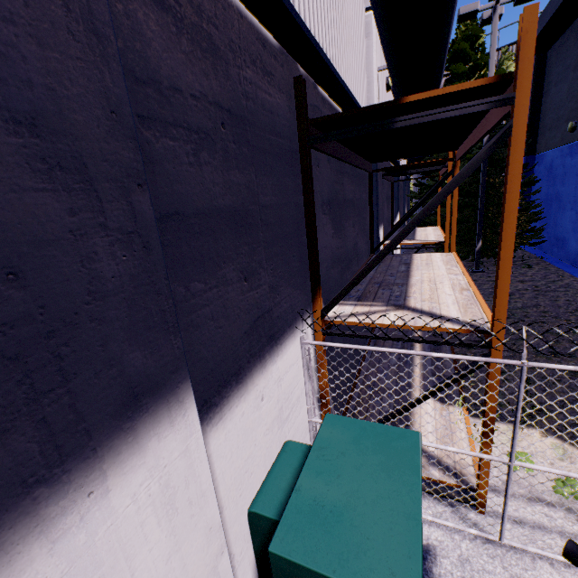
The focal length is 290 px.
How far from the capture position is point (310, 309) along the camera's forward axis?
11.5 ft

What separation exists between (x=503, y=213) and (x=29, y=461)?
10.9 ft

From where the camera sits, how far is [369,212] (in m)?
7.12

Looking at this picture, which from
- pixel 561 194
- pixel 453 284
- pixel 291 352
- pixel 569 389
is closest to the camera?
pixel 291 352

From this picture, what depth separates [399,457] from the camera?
234cm

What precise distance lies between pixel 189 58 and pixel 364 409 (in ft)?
16.4

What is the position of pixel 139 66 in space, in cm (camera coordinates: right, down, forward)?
(-69, -103, 133)

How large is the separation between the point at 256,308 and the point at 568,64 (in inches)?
764

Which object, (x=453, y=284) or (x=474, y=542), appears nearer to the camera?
(x=474, y=542)

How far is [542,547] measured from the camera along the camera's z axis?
9.71 feet

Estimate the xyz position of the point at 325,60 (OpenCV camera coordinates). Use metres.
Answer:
(0.38, -2.38, 3.02)

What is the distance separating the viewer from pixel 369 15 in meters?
6.34

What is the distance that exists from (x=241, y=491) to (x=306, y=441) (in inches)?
56.3

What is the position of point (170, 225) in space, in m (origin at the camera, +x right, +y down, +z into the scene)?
(-0.62, -0.33, 1.51)

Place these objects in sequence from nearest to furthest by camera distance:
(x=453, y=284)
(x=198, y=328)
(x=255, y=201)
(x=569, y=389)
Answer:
(x=198, y=328), (x=255, y=201), (x=453, y=284), (x=569, y=389)

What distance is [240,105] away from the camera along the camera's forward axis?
81.8 inches

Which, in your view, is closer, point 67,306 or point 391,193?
point 67,306

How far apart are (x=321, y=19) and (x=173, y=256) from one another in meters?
4.02

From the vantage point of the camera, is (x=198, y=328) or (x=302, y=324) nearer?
(x=198, y=328)

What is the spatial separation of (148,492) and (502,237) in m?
3.04

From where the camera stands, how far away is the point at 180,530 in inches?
52.2

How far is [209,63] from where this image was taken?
5.81 ft

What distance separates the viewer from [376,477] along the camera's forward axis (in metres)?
2.19
